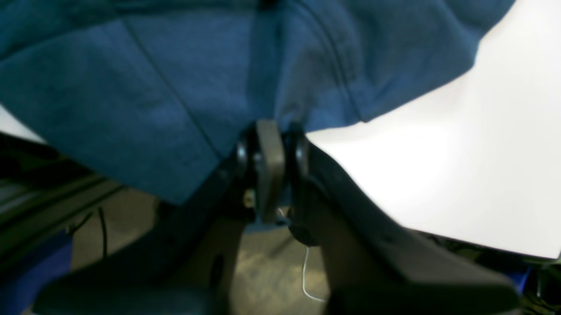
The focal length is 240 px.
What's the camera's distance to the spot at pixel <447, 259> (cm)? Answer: 5.2 centimetres
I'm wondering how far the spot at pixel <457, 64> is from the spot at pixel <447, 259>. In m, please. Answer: 0.102 metres
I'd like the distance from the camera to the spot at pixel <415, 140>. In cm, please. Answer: 12.0 centimetres
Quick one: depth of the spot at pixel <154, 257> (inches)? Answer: 2.0 inches
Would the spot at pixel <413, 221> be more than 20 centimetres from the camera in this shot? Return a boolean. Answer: False
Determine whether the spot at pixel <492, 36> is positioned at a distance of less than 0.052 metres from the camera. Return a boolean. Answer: False
